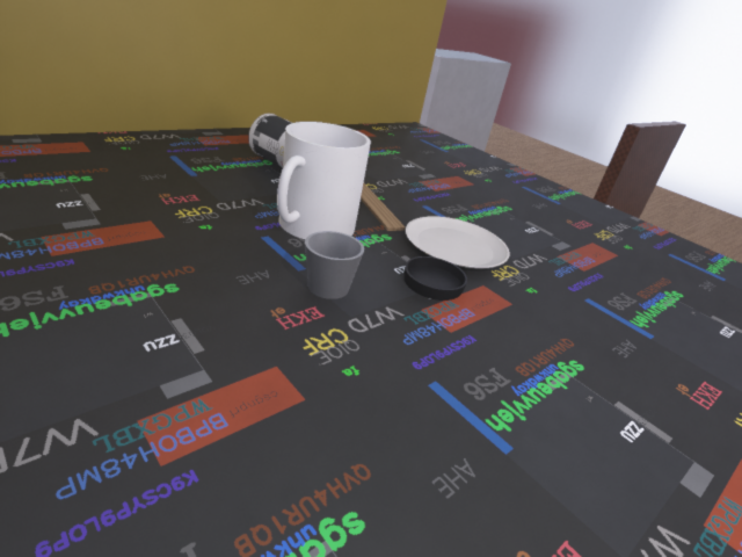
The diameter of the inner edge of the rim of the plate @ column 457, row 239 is 4.9 inches.
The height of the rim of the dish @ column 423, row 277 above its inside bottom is 0.4 inches.
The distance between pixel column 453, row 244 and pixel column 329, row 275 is 8.6 inches.
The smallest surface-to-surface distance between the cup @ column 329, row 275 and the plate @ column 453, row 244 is 4.4 inches.
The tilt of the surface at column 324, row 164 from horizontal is 90 deg.
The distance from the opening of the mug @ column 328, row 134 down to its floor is 4.2 inches.
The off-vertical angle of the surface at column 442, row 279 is 90 deg.
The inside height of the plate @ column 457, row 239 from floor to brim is 0.3 inches.
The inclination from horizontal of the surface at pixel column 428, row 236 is 0 deg.
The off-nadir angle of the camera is 59 deg.
